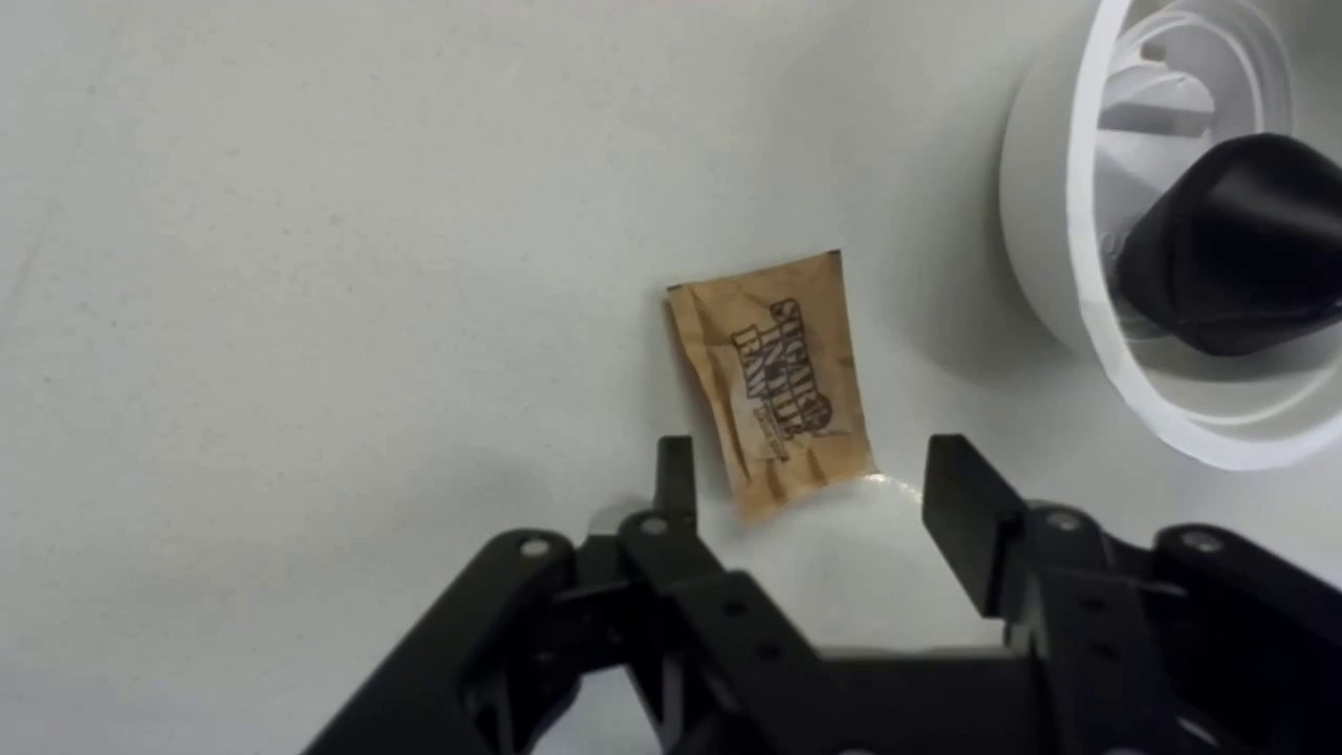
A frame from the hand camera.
(1) Estimate how far from the lens the small brown paper sachet at pixel (782, 384) is. Measure in cm.
Solution: 20.0cm
(2) How far does the small brown paper sachet at pixel (782, 384) extend at its longest? Measure in cm.
Solution: 6.2cm
